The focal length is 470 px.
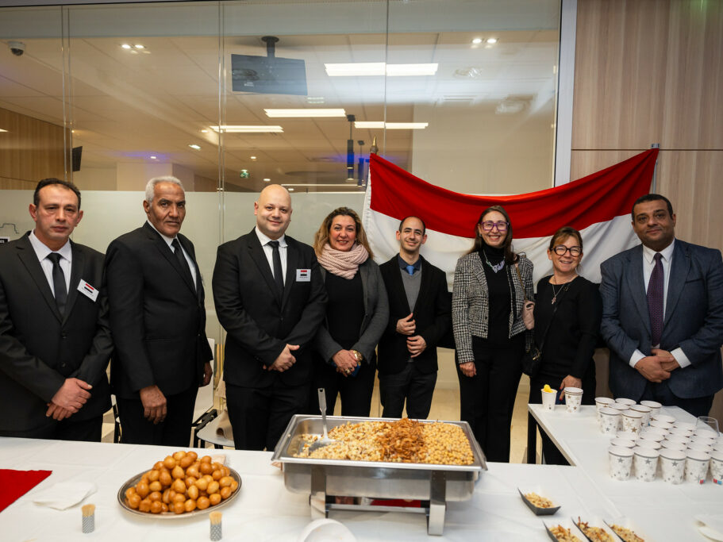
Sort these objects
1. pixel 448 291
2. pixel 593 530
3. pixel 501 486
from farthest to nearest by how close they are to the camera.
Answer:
pixel 448 291 > pixel 501 486 > pixel 593 530

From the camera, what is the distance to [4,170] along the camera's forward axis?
398 centimetres

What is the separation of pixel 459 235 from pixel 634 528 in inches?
94.6

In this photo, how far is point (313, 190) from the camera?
379 centimetres

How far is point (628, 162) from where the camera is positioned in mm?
3451

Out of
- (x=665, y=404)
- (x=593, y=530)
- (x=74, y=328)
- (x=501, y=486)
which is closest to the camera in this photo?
(x=593, y=530)

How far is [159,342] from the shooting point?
2.38m

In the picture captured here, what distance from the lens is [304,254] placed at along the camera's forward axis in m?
2.73

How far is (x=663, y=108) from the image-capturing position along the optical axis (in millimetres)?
3568

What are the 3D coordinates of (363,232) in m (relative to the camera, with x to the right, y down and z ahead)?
(0.01, -0.26, 3.16)

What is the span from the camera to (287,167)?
3.80 m

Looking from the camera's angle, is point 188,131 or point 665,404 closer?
point 665,404

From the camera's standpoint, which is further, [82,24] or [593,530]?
[82,24]

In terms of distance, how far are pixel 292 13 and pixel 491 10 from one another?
158cm

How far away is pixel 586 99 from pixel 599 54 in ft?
1.12

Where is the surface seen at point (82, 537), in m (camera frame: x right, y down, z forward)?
(-0.78, 0.74, 1.29)

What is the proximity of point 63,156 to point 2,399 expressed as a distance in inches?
103

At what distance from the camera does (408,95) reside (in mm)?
3762

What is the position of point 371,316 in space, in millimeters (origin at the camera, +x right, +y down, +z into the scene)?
(63, 285, 2954)

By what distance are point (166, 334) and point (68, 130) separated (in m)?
2.62

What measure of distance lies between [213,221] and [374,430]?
8.96ft

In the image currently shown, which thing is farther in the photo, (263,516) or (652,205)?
(652,205)

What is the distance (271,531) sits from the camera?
4.46 feet
